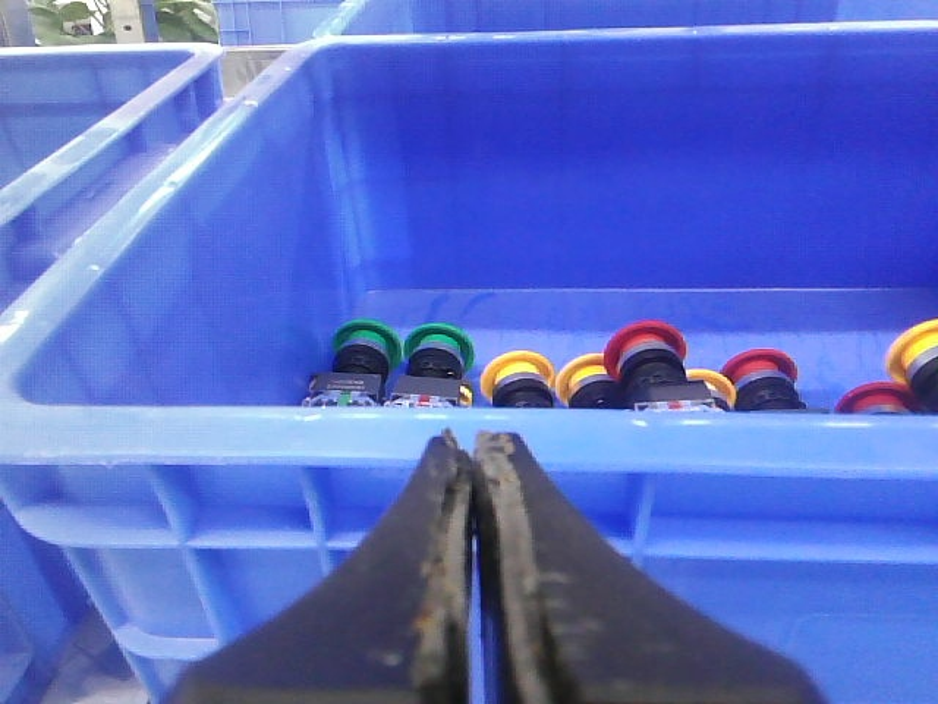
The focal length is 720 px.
The blue bin @ x=192, y=263: lateral and vertical shift needed to align the TCP? Reply in plain English.

Jog 9.1 centimeters left and 0.5 centimeters up.

How far does the camera sit from the blue bin @ x=192, y=263? Reply in plain English.

Close to 24.4 centimeters.

